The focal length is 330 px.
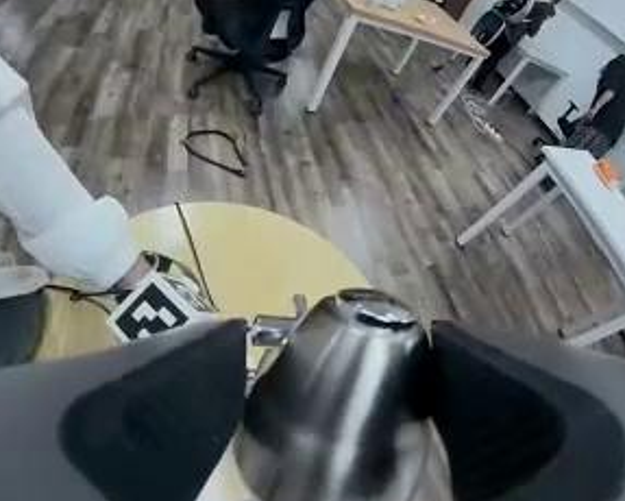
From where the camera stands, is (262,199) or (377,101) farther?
(377,101)

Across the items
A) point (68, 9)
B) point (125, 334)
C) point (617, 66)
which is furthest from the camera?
point (617, 66)

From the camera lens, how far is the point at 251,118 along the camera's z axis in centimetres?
183.4

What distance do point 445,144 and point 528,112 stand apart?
242.9 centimetres

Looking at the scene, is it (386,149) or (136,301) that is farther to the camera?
(386,149)

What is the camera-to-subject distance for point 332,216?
1.68m

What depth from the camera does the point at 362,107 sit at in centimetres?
229.1

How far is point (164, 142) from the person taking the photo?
153.6cm

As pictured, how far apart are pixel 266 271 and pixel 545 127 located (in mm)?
4640

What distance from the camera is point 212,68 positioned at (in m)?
1.93

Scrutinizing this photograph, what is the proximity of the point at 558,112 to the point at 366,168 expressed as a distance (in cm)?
332.4

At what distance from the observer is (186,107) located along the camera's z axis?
5.569 feet

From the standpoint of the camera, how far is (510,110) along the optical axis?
11.374ft

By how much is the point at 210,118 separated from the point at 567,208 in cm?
324.0

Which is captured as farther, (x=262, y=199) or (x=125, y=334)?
(x=262, y=199)

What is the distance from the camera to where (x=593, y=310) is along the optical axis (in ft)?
6.77

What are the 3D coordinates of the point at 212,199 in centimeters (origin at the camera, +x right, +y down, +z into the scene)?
(-46.9, -22.6, 149.5)

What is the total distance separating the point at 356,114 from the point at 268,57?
0.87 metres

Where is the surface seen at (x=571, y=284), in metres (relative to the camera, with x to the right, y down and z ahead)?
(1.909, 0.354, 2.111)

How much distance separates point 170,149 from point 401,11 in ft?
5.29

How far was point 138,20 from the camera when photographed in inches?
75.49

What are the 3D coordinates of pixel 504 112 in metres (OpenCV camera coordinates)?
(2.333, -1.569, 3.331)

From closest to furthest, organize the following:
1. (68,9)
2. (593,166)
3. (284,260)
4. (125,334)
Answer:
(125,334) < (284,260) < (593,166) < (68,9)
